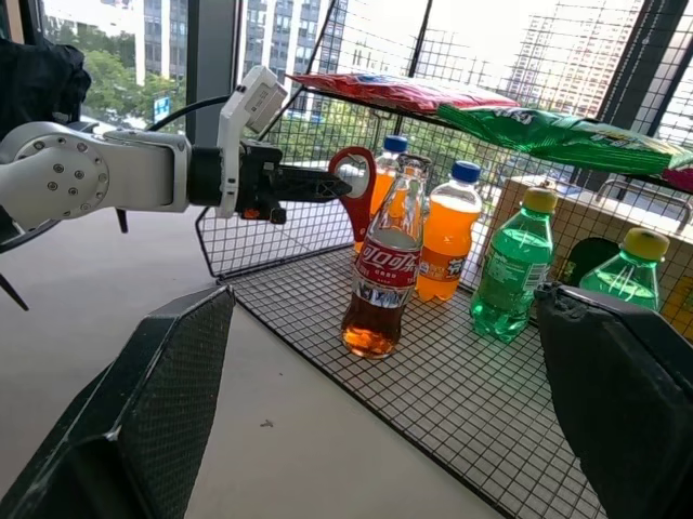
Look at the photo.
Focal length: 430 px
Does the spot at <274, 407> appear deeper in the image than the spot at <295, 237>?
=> nope
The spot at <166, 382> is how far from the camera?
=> roughly 66 mm
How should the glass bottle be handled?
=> Grip gently and keep upright
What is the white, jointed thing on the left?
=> It is a robot arm.
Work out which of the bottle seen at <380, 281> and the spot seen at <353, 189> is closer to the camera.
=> the bottle
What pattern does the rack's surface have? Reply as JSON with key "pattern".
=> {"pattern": "wire grid"}
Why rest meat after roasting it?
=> Resting lets the juices settle so the meat stays moist when cut.
